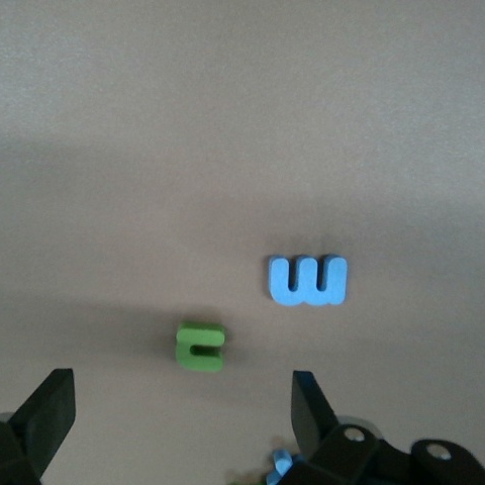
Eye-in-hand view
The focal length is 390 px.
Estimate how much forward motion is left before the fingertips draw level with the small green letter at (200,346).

about 40 mm

